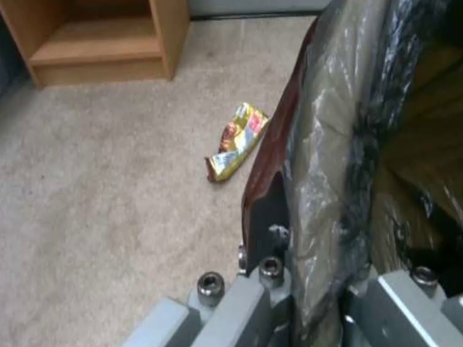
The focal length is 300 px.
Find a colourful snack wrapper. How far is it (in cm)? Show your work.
Location: (242, 132)
Edge pixels: (211, 180), (257, 109)
Size in the image = √((257 − 211)² + (180 − 109)²) = 85 px
Physical size ≈ 18.2 cm
Distance = focal length × physical size ÷ size in the image = 300 × 18.2 ÷ 85 = 64.2 cm
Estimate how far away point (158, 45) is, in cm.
82.1
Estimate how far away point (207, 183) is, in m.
0.613
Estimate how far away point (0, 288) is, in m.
0.502
